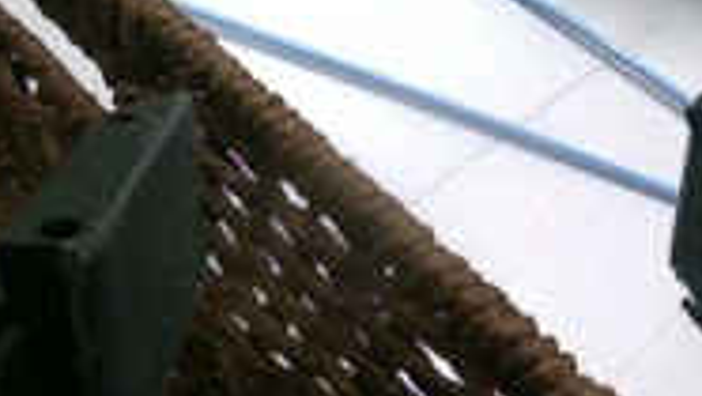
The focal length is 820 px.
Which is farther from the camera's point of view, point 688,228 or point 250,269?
point 250,269

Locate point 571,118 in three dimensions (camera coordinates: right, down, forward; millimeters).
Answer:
(90, -32, 331)

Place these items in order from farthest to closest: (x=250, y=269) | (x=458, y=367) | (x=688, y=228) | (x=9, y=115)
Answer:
1. (x=9, y=115)
2. (x=250, y=269)
3. (x=458, y=367)
4. (x=688, y=228)

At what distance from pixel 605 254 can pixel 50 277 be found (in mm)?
244

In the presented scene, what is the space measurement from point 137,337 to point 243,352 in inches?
3.96

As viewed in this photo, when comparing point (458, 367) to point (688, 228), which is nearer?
point (688, 228)

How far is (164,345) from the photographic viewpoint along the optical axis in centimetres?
9.9

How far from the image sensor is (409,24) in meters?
0.353

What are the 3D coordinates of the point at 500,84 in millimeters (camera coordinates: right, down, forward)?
(62, -46, 337)

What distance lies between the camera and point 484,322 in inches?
4.93

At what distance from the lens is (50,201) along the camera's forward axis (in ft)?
0.277

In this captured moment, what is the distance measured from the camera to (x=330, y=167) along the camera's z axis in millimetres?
144

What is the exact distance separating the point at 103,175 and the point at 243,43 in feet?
0.815

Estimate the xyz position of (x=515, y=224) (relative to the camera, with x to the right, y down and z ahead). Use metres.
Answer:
(0.059, 0.010, 0.291)

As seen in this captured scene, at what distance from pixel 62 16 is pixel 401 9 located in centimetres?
19.2

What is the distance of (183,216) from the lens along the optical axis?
0.108m

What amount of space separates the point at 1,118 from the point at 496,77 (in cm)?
18.9

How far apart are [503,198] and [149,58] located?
164 mm

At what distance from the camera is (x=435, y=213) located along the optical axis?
289mm

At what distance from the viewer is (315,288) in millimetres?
161

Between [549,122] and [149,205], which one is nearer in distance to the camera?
[149,205]

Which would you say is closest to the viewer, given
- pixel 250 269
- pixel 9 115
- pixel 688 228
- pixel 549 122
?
pixel 688 228

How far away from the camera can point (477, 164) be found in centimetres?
30.7
